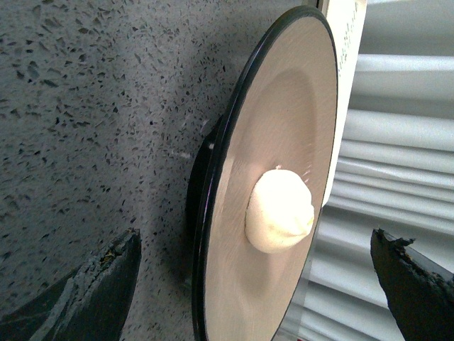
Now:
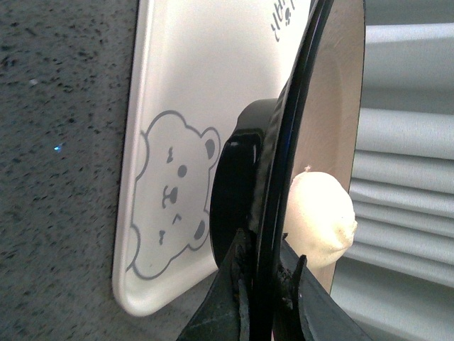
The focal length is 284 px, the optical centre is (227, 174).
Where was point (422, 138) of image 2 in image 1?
[434, 137]
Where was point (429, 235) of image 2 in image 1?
[436, 201]
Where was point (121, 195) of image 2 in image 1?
hidden
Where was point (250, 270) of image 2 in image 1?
on the gripper
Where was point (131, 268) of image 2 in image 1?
hidden
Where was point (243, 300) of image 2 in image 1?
on the gripper
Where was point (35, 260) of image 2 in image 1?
hidden
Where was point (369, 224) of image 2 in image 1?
[395, 194]
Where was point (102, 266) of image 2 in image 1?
hidden
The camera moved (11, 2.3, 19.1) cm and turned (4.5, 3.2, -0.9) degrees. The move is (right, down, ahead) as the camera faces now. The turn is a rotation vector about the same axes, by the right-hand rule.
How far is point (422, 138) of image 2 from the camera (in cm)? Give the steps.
Match in image 1: (434, 137)
Lens distortion: small
Without the rotation = (434, 137) rotated by (-4.5, -3.2, 0.9) degrees = (410, 163)
Shift in y = 163 - 138 = 25 px
Pixels from centre = 163 - 174 = -11 px
Depth = (focal length · move down - pixels from centre · move ahead) / shift = (284 · 2.3 - (-11) · 19.1) / 25 = (653.2 - (-210.1)) / 25 = 863.3 / 25 = 34.5 cm
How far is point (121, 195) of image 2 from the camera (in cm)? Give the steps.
Match in image 1: hidden, so can't triangulate
Depth by eye ≈ 15.0 cm
